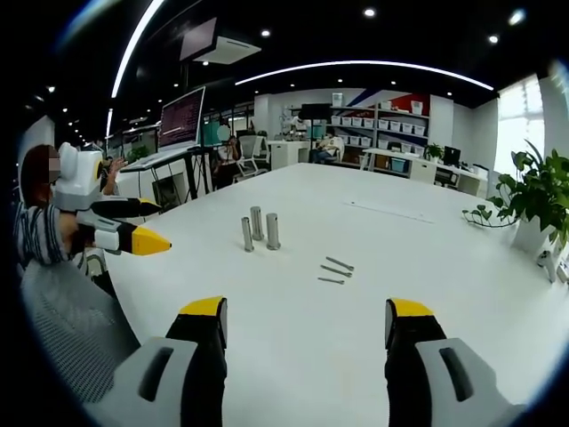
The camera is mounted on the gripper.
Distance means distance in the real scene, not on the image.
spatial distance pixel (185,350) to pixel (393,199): 0.7 meters
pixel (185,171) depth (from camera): 1.8 meters
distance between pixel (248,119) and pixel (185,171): 4.8 meters
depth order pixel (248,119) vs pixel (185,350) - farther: Pixel (248,119)
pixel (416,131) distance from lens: 3.7 meters
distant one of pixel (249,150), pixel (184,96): Pixel (249,150)
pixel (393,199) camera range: 0.6 meters
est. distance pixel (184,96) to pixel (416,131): 5.1 meters
